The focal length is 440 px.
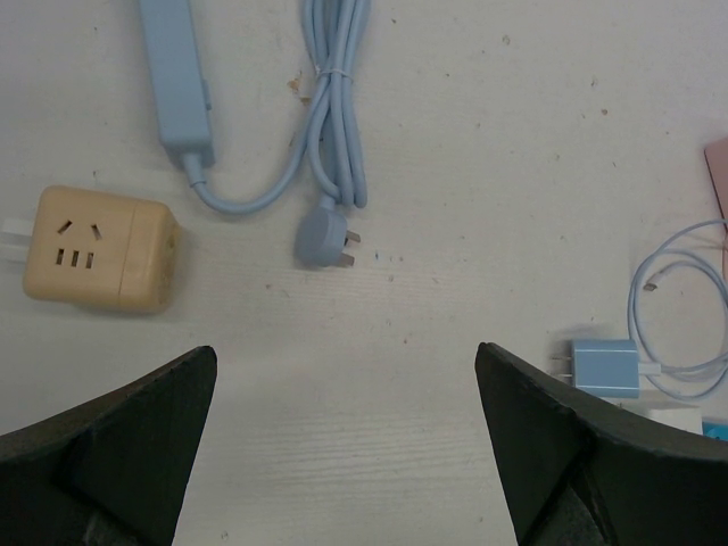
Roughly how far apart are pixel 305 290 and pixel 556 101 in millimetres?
265

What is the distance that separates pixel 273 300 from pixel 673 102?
408 mm

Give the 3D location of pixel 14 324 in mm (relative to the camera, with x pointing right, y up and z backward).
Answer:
(-201, -27, -247)

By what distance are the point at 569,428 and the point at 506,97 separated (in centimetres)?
33.2

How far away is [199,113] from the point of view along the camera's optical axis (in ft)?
0.81

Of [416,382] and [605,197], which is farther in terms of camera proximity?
[605,197]

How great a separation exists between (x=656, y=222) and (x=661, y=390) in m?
0.15

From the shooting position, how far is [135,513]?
9.5 centimetres

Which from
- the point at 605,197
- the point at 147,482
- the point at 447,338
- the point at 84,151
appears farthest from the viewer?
the point at 605,197

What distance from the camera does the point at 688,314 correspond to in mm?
388

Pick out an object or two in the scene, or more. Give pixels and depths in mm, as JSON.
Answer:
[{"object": "blue power strip", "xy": [176, 74], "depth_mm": 248}, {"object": "beige adapter", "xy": [100, 251], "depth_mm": 212}]

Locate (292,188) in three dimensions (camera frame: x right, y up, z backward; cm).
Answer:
(-5.3, 6.0, -30.0)

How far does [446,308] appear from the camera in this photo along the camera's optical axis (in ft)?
1.06

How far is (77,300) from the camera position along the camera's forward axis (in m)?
0.21

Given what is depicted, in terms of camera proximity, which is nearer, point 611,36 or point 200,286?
point 200,286

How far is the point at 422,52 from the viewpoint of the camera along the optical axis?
339mm

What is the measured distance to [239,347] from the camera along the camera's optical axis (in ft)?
0.92

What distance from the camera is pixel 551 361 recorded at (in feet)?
1.13
